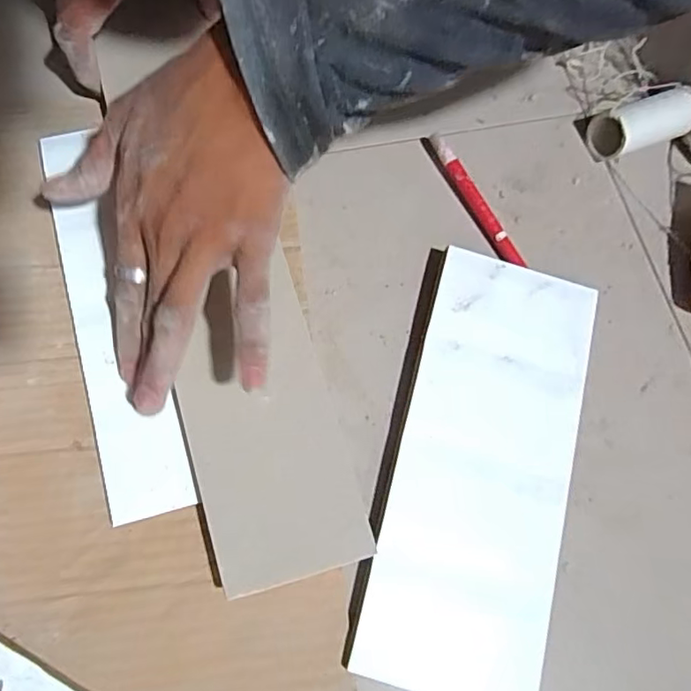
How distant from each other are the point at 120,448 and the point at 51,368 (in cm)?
6.6

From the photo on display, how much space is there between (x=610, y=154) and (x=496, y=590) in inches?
11.83

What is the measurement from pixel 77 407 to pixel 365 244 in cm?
20.9

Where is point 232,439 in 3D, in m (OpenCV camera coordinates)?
(-0.064, 0.052, 0.309)

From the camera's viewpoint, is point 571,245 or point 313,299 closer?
point 313,299

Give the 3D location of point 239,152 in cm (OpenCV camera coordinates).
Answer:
(-5.1, -8.9, 26.0)

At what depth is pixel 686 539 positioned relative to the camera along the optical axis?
36.2 centimetres

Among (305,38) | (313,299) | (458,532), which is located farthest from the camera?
(313,299)

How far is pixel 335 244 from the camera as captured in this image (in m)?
0.383

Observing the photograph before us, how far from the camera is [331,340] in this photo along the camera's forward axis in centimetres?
36.0

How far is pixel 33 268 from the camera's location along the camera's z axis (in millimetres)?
337

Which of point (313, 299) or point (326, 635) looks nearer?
point (326, 635)

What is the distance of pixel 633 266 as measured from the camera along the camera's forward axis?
0.413m

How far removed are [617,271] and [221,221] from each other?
27.6 centimetres

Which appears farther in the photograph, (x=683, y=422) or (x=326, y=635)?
(x=683, y=422)

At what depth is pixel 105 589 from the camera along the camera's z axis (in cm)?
28.7

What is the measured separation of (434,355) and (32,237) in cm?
26.2

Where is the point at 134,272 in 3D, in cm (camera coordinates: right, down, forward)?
(-11.6, -4.0, 29.8)

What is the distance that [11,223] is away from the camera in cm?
34.3

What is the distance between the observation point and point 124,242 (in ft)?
0.950

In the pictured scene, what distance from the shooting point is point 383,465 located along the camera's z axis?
1.117 feet

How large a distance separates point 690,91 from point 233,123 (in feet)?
1.106

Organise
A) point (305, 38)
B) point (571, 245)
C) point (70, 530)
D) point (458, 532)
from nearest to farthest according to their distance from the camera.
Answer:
point (305, 38) < point (70, 530) < point (458, 532) < point (571, 245)
